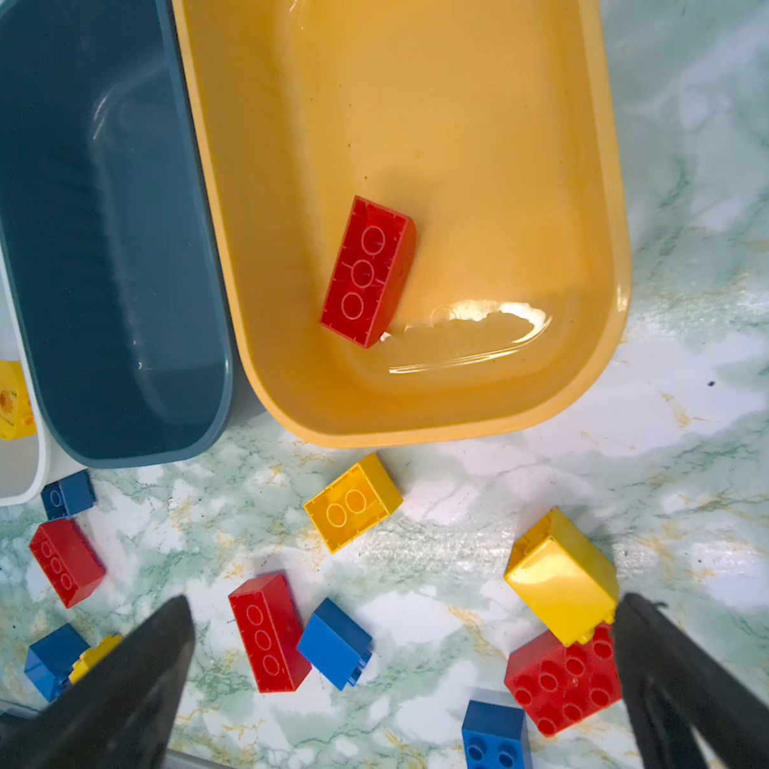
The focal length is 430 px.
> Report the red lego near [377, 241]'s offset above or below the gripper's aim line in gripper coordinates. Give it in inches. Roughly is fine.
up by 2
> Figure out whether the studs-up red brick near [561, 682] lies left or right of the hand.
right
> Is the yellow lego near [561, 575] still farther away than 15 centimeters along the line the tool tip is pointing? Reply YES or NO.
NO
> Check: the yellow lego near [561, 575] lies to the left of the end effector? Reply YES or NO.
NO
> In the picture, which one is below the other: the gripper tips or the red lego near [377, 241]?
the gripper tips
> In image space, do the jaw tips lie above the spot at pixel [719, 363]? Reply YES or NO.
NO
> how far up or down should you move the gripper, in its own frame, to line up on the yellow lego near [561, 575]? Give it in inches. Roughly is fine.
down by 3
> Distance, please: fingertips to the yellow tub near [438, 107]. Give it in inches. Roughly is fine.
8
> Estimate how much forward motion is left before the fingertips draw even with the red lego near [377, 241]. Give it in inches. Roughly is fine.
6
